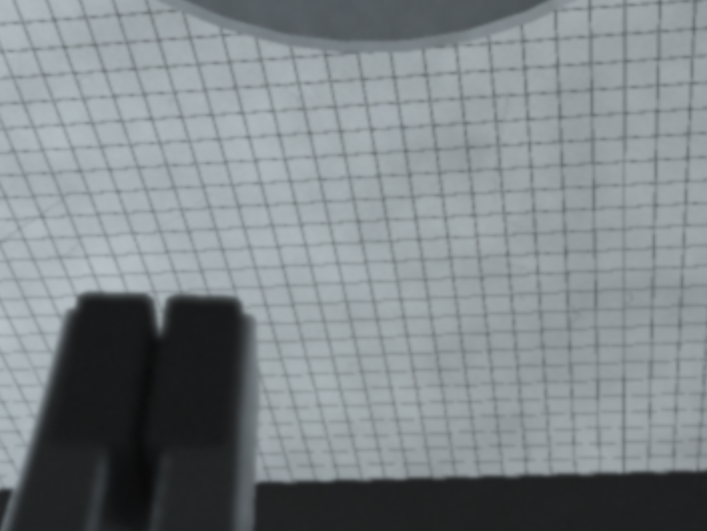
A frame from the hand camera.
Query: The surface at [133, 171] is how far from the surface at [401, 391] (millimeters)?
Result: approx. 123 mm
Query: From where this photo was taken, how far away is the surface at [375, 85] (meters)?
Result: approx. 0.325 m
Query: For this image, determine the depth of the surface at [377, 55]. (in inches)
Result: approx. 12.5 in
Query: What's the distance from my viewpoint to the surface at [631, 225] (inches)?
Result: approx. 14.0 in
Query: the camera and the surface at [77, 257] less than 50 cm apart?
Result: yep
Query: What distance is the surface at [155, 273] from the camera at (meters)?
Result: approx. 0.384 m
